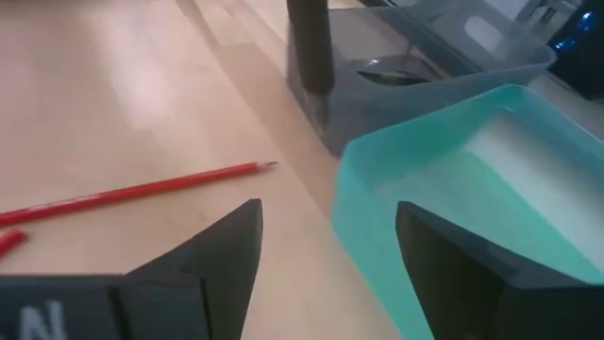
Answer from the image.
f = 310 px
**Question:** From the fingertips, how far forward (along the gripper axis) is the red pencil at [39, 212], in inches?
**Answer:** About 2.5 in along the axis.

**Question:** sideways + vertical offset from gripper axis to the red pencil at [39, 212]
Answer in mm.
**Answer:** It's 166 mm to the left and 32 mm down in the gripper's frame.

